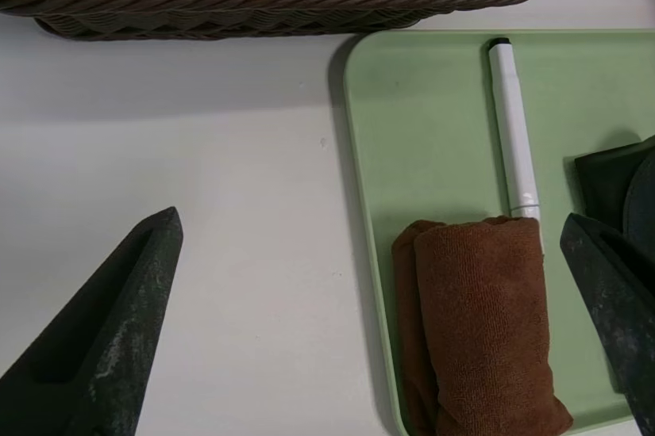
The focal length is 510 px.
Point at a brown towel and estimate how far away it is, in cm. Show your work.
Location: (487, 413)
Edge pixels: (401, 353), (548, 327)
Apparent span = √((548 − 401)² + (353 − 327)²) = 149 px
Physical span ≈ 8.0 cm
Distance = focal length × physical span ÷ apparent span = 510 × 8.0 ÷ 149 = 27.4 cm
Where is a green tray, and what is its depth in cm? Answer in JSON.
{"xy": [618, 86], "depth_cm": 37.5}
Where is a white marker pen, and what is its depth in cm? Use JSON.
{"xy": [523, 195], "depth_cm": 32.7}
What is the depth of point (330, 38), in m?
0.330
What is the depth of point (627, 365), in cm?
9.7
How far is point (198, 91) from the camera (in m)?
0.305
